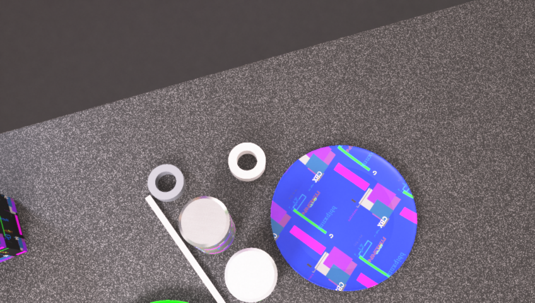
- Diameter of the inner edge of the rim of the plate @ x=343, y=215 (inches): 8.5
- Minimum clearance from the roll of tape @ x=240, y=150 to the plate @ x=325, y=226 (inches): 1.2
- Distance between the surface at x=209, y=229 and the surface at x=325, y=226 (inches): 7.9
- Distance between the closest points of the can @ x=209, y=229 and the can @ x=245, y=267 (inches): 0.9
